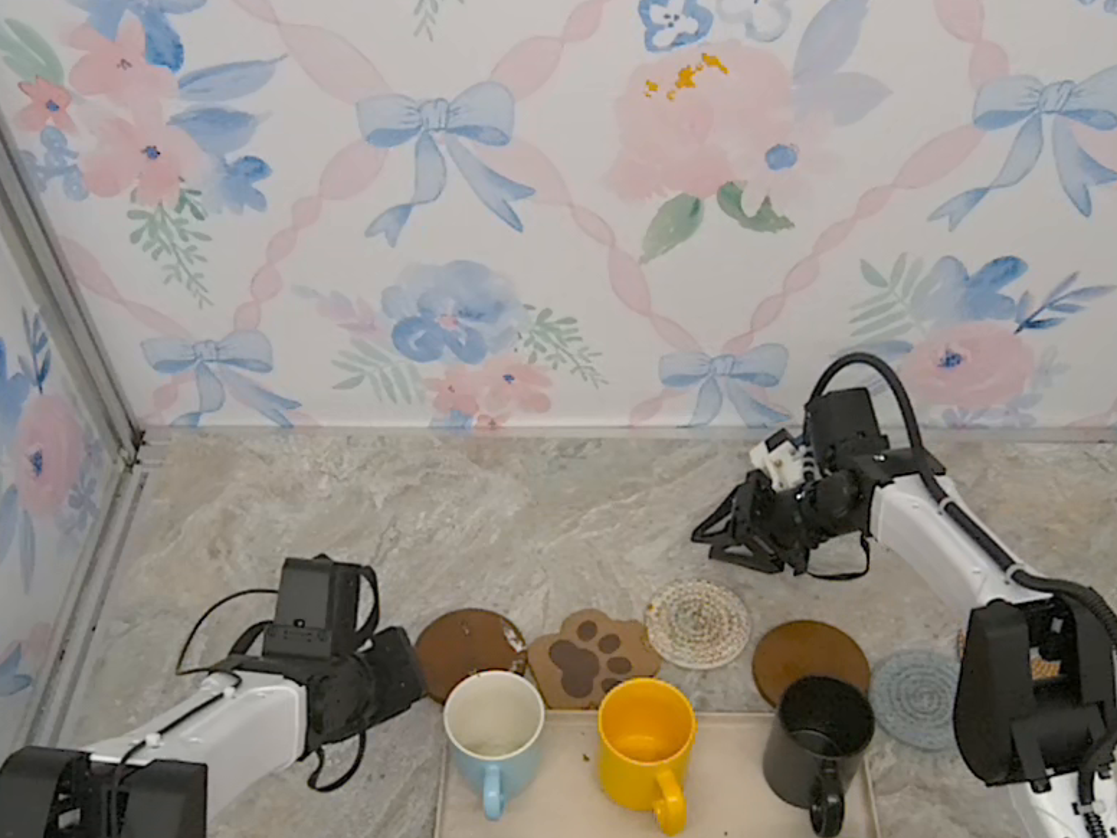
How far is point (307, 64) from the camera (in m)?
0.94
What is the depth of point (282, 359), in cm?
118.9
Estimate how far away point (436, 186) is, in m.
1.03
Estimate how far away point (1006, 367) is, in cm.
120.6
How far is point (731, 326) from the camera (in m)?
1.16
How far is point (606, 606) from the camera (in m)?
1.08
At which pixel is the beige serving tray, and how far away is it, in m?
(564, 822), 0.953 m
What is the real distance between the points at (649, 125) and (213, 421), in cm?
60.3
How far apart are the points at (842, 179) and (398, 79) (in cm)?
42.4
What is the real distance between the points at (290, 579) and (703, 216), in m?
0.56
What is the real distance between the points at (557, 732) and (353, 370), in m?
0.48
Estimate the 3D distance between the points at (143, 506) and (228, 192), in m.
0.36
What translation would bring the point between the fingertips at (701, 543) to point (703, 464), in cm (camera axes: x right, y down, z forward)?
1.2, -8.9, 9.2
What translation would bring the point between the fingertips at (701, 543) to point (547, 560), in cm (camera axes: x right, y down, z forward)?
-16.0, 1.8, 0.4
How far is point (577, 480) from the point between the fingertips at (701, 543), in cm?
16.6
